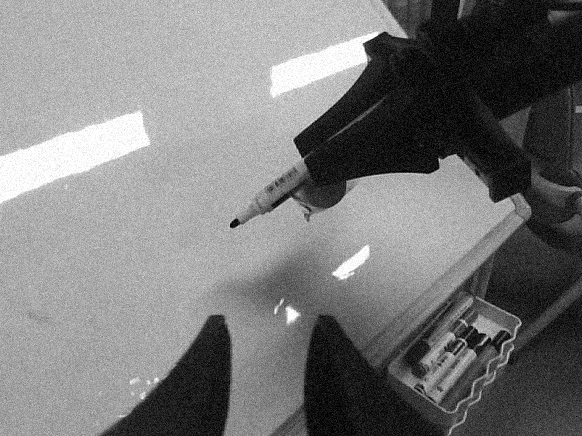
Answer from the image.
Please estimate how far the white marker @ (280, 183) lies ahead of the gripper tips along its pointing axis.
17.5 centimeters

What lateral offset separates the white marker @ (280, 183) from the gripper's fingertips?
0.8 centimeters right

